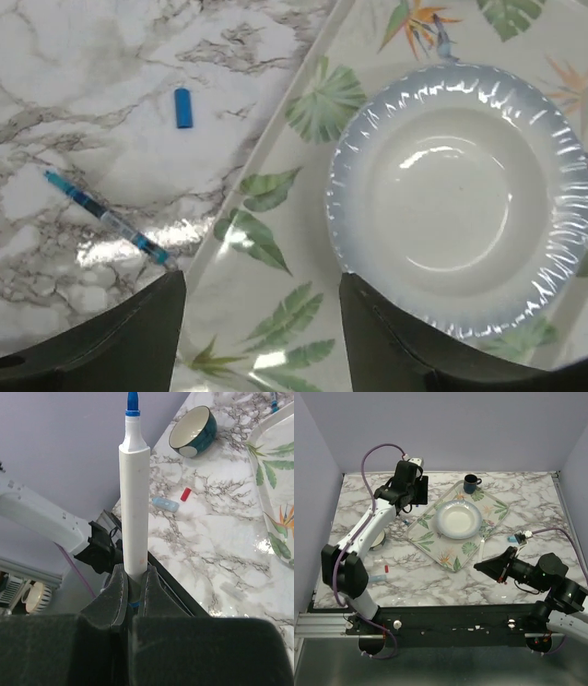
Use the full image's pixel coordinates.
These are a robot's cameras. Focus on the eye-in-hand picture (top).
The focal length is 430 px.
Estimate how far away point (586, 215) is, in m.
0.327
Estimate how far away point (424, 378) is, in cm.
6.3
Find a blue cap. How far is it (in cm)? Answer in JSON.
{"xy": [182, 108], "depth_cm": 34.2}
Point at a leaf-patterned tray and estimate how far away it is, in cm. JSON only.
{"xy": [256, 289], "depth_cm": 34.8}
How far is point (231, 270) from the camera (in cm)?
34.6
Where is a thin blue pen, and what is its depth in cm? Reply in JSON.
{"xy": [106, 218], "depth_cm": 33.5}
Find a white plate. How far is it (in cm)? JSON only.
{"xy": [460, 196], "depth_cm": 34.9}
